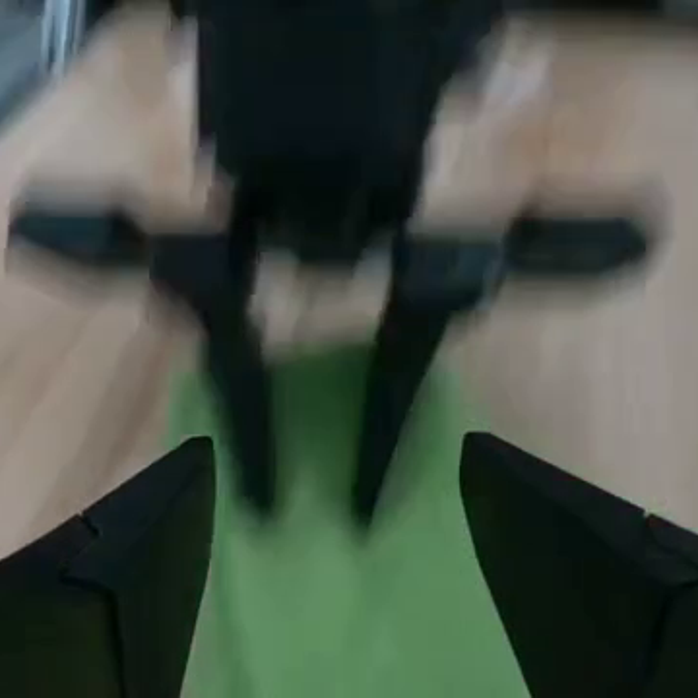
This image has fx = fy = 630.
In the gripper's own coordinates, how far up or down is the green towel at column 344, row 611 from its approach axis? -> down 3.2 in
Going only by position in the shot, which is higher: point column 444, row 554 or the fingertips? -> the fingertips
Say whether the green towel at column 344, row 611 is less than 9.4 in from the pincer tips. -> yes
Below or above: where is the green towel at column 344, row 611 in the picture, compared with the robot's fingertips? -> below
